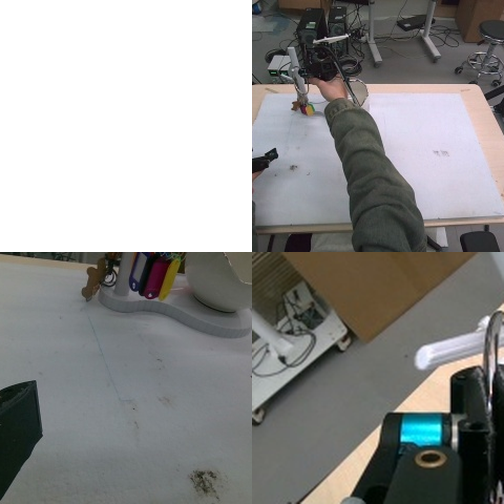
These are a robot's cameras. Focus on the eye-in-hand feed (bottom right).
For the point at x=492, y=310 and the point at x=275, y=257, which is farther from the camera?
the point at x=275, y=257
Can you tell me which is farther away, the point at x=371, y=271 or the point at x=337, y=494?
the point at x=371, y=271
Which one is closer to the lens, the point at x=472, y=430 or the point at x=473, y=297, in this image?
the point at x=472, y=430
